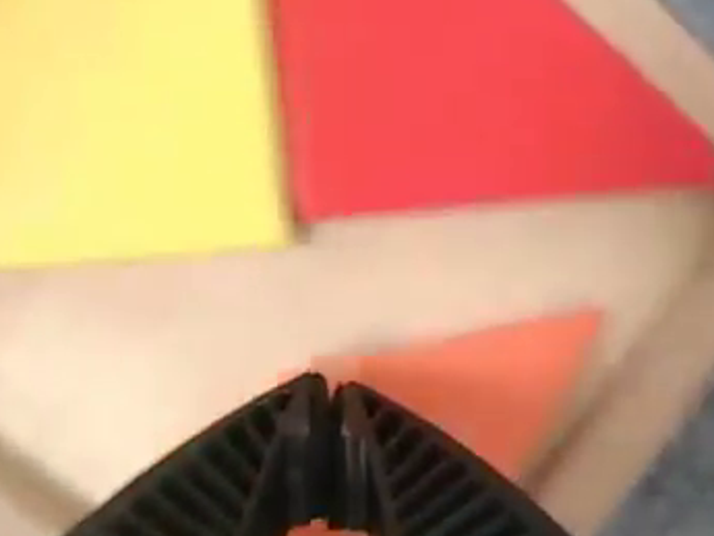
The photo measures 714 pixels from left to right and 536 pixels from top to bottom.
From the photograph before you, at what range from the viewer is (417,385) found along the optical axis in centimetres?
13.9

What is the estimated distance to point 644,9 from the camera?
0.139 metres

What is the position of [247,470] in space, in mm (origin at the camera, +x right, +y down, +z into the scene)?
(-12, 23, 107)

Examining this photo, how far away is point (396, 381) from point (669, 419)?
0.140 ft

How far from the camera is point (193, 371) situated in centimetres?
13.6

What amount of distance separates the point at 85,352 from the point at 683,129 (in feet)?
0.310

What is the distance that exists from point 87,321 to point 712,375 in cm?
9.8

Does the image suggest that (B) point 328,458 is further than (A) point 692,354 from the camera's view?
No

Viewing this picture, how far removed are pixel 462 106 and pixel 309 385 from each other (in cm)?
4.7

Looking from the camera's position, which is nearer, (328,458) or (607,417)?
(328,458)

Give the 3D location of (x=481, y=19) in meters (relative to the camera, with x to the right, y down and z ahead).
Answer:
(0.018, -0.036, 0.135)

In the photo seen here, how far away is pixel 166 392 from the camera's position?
0.135m

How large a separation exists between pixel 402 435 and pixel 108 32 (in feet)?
0.222

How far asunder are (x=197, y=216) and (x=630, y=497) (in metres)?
0.081

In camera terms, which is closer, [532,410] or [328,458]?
[328,458]

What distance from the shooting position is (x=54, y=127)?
0.421ft

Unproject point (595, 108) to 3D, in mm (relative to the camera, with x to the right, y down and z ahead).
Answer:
(36, -24, 138)

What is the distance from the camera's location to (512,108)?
0.136 metres

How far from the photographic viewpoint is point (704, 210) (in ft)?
0.475

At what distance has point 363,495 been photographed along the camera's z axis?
115mm

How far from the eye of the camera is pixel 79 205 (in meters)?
0.129
